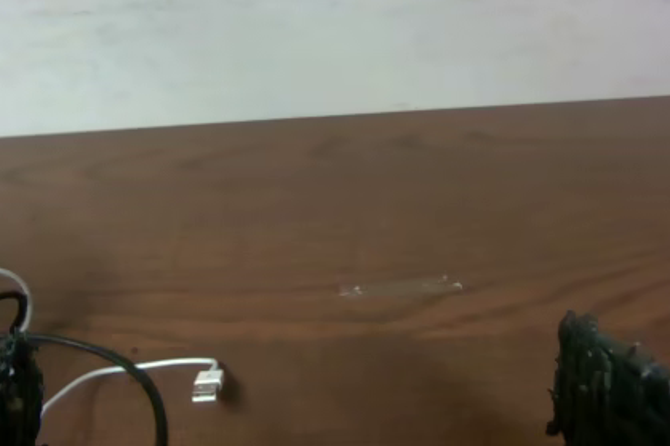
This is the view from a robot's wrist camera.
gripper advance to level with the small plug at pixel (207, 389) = 0.153 m
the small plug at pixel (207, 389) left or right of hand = left
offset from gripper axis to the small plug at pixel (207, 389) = left 0.047 m; down 0.153 m
